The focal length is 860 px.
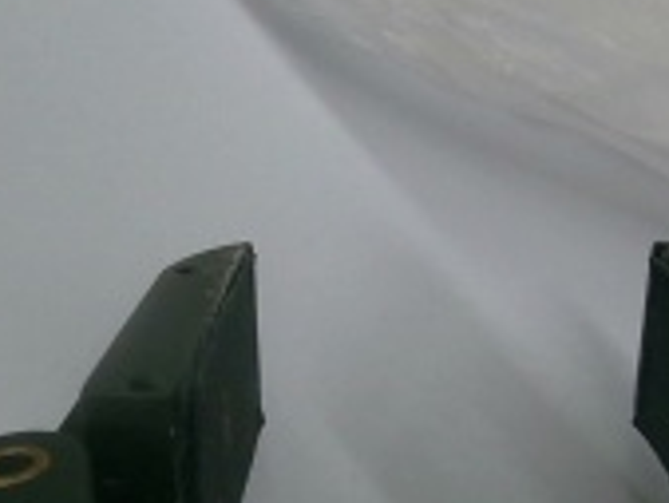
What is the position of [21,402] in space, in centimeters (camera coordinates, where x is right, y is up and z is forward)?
(-4.9, -2.4, 14.0)

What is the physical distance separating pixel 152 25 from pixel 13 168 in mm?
39

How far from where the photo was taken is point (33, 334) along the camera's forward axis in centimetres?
14.6

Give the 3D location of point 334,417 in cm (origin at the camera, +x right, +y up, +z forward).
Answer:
(0.0, -2.4, 12.6)

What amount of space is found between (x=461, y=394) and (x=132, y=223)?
0.217ft

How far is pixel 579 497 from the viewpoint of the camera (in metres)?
0.11

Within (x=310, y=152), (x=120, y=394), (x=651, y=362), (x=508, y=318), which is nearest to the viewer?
(x=120, y=394)

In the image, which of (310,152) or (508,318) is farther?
(310,152)

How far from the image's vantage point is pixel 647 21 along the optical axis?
0.476ft

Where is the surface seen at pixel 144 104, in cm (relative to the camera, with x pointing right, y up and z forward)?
(-3.5, 2.7, 16.6)

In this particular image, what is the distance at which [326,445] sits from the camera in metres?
0.12

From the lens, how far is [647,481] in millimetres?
110

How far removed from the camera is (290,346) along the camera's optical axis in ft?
0.44

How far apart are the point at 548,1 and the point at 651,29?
19 mm

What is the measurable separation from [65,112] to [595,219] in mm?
102

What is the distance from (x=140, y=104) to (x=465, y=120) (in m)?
0.06

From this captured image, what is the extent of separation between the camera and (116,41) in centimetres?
17.7

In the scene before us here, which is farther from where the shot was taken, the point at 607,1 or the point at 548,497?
the point at 607,1

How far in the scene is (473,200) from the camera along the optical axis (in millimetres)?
139

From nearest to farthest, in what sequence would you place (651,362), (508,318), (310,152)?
(651,362) → (508,318) → (310,152)

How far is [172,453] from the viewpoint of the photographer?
6.9cm

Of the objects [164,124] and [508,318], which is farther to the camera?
[164,124]
